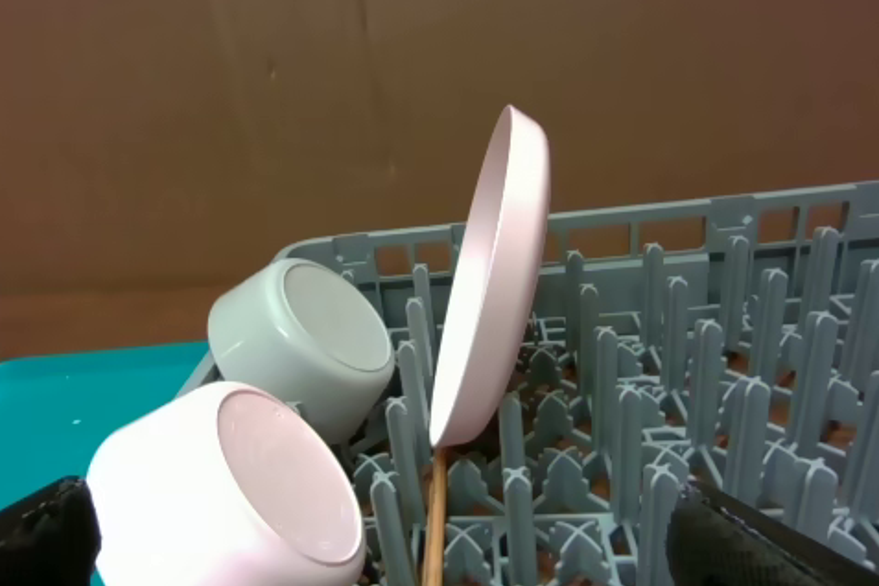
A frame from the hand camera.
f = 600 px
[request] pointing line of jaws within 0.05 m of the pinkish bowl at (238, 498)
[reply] no
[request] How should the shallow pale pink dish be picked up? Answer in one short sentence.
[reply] Grip it gently by its upper rim and lift it straight up clear of the prongs.
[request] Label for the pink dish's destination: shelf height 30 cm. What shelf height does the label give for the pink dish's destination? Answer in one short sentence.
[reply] The label gives a shelf height of 30 cm.
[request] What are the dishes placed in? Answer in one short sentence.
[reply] They are in a grey plastic rack with rows of upright prongs.
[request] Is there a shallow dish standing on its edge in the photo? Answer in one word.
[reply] Yes
